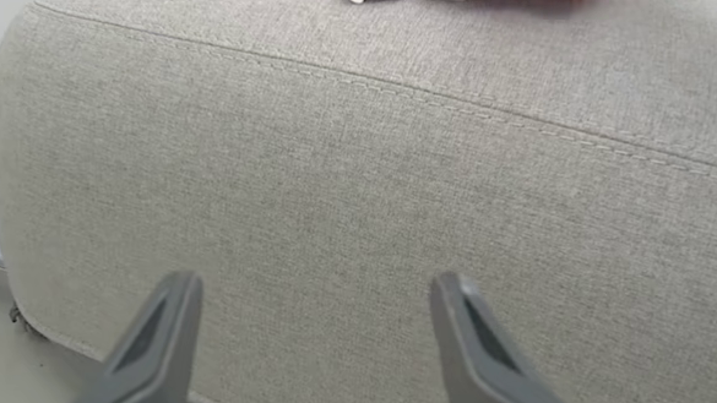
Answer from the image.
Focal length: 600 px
<question>What's the depth to point (x=80, y=327)? In cm, please.</question>
<answer>~37.6 cm.</answer>
<question>Locate the seat and estimate the distance from the camera (cm). It may not be in the frame, in which case answer "missing".</question>
<answer>(x=532, y=227), 24.1 cm</answer>
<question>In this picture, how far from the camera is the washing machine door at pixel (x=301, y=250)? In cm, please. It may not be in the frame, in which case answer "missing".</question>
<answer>missing</answer>
